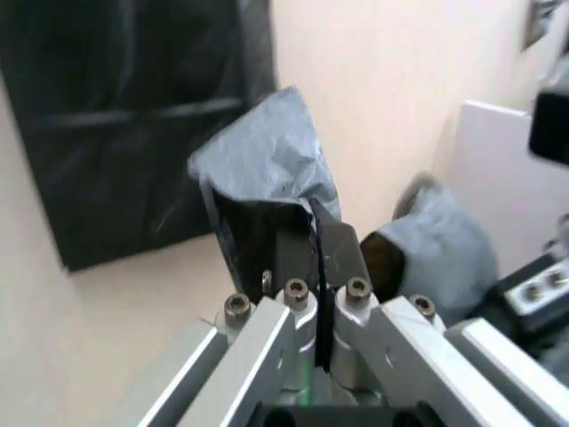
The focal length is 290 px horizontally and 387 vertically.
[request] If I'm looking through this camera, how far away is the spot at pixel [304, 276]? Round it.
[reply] 0.10 meters
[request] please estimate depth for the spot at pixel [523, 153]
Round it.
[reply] 0.77 meters
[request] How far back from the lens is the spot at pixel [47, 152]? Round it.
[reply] 0.28 meters
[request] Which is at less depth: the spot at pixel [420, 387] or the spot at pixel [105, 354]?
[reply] the spot at pixel [420, 387]
